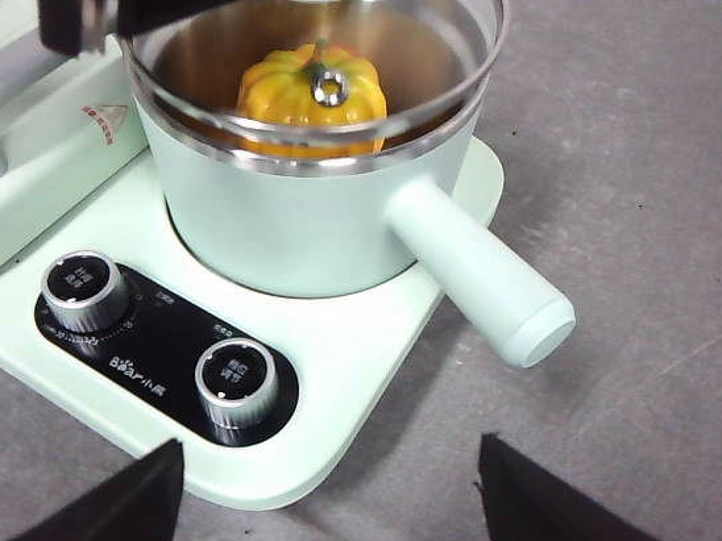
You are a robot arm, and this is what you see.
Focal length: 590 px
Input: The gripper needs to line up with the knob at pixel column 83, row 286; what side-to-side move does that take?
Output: Left: 4.3 inches.
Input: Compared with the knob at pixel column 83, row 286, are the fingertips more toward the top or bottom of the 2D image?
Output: Bottom.
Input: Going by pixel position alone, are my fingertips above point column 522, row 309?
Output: No.
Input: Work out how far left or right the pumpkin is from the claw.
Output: Left: 0.3 inches.
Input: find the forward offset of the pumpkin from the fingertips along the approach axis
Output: 8.5 inches.
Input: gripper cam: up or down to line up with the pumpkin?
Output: Up.
